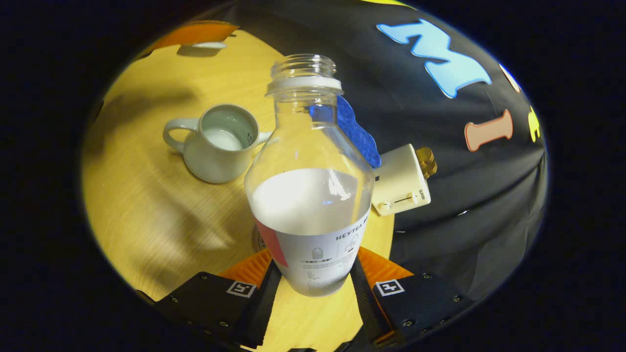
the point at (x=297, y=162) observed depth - 61 millimetres
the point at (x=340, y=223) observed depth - 63 millimetres
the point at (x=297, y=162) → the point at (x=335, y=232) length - 37 millimetres
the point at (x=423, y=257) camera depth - 496 millimetres
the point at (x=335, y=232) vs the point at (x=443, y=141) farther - the point at (x=443, y=141)
